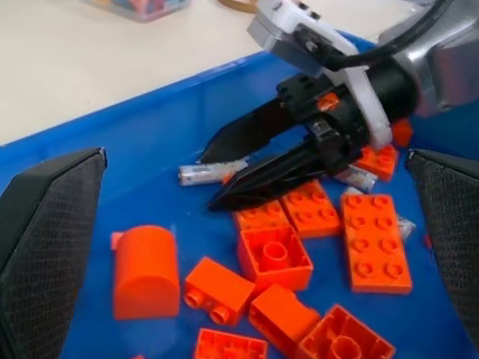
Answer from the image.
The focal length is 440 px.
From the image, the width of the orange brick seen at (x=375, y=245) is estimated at 3.2 cm.
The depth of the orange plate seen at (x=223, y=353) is 19.5 cm.
